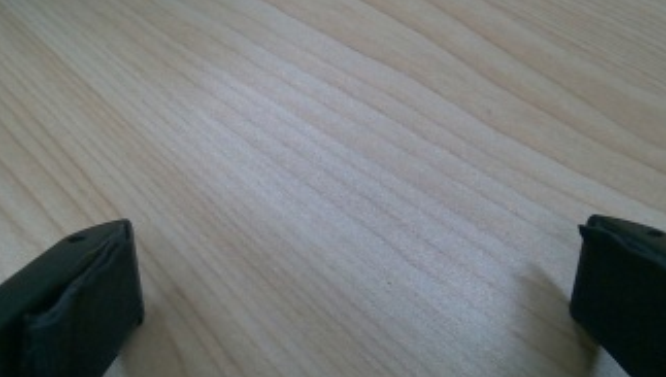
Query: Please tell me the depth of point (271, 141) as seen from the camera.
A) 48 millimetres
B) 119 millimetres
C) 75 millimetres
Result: B
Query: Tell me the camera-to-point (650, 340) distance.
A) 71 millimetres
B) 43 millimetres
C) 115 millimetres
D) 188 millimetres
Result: A
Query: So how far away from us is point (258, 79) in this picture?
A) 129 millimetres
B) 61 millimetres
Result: A
